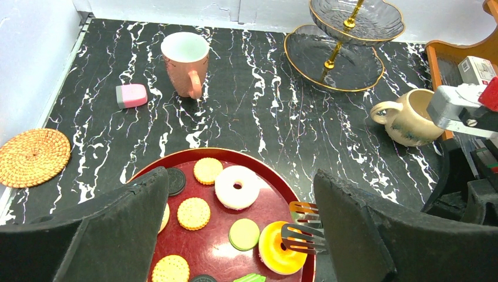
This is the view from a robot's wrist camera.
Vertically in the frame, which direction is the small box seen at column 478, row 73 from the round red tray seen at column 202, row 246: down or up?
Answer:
Up.
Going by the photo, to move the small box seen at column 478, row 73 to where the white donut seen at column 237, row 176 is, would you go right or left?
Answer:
Left.
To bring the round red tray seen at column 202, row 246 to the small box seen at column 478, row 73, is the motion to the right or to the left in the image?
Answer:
Right.
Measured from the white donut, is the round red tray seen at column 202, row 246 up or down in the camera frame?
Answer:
Down.
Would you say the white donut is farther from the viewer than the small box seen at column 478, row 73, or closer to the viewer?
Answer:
Closer.
